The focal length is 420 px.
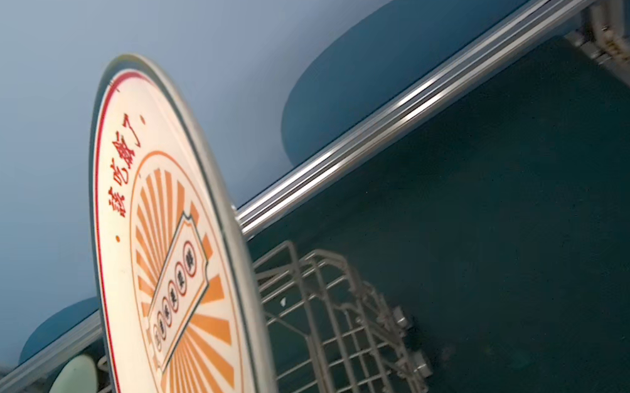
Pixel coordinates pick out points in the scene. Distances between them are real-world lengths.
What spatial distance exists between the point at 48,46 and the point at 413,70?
0.449 metres

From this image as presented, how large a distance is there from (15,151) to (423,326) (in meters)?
0.546

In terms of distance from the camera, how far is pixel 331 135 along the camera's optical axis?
62.6 centimetres

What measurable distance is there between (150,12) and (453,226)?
1.386ft

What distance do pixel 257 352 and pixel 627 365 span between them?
0.433 m

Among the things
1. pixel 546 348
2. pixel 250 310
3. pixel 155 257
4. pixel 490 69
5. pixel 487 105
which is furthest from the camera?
pixel 487 105

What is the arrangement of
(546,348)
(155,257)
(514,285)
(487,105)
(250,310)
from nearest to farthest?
(250,310) < (155,257) < (546,348) < (514,285) < (487,105)

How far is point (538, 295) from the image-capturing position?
458 millimetres

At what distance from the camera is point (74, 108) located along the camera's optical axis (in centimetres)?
49.0

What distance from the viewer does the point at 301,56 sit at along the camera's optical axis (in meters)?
0.533

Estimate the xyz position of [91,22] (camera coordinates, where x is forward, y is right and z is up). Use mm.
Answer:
(432, -243, 177)

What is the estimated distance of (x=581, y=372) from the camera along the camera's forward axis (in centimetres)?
41.1

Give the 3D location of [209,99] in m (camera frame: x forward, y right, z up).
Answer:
(0.535, -0.139, 0.117)

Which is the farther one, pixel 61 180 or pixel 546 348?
pixel 61 180

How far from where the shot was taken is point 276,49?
1.694ft

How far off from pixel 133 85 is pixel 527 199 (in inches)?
18.73

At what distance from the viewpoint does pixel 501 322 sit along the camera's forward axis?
0.462m

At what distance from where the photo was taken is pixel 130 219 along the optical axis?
0.167m

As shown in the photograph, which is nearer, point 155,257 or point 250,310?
point 250,310

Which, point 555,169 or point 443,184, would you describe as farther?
point 443,184

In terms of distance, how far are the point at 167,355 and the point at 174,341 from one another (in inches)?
0.43

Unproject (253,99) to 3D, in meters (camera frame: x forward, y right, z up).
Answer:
(0.554, -0.084, 0.120)

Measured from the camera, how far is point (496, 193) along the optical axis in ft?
1.748
